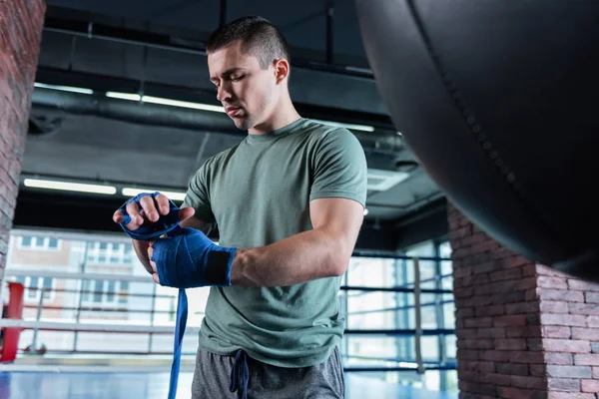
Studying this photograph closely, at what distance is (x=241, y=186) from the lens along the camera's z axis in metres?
1.00

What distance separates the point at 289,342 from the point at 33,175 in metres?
7.10

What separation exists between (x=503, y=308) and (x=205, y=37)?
2813 mm

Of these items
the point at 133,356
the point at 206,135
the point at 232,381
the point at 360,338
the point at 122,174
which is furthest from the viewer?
the point at 133,356

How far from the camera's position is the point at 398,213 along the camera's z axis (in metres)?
8.54

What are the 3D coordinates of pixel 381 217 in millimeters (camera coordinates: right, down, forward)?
(1367, 307, 8797)

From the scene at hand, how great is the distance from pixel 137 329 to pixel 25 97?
2.53m

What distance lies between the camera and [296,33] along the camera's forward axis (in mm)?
3680

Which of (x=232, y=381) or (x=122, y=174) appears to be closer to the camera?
(x=232, y=381)

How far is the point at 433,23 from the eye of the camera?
44cm

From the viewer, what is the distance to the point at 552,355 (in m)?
2.75

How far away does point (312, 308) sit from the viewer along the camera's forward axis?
907 millimetres

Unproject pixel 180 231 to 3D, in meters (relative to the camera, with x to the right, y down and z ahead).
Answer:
(-0.18, 0.05, 0.78)

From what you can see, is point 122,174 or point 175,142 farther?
point 122,174

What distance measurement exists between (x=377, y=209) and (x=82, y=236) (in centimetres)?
485

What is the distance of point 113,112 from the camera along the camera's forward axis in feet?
13.6

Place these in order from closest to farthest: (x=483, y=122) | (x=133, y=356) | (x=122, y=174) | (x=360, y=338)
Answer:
(x=483, y=122), (x=122, y=174), (x=360, y=338), (x=133, y=356)

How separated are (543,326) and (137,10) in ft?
10.1

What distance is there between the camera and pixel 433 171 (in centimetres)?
50

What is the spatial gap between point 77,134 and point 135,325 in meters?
2.37

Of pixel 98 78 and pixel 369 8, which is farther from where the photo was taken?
pixel 98 78

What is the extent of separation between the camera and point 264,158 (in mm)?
1002

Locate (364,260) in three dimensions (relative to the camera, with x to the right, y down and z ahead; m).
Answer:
(1.13, 1.06, 9.17)
